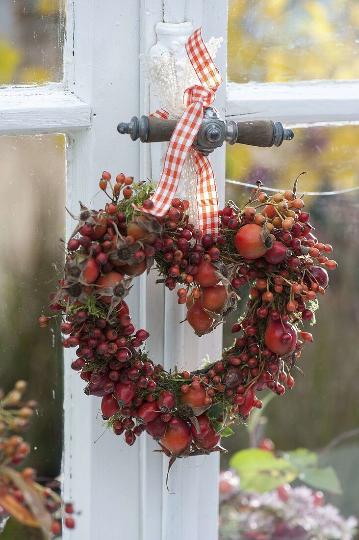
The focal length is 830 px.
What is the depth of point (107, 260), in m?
0.501
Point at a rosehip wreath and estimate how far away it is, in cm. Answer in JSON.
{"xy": [207, 297], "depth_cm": 53.1}
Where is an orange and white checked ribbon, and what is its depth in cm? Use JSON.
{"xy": [188, 140], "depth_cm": 51.3}
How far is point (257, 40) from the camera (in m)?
0.635
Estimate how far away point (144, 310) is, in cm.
59.0
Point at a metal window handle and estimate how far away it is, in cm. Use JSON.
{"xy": [209, 132], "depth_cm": 51.5}
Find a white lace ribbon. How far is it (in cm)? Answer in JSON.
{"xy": [175, 105], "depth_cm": 53.0}
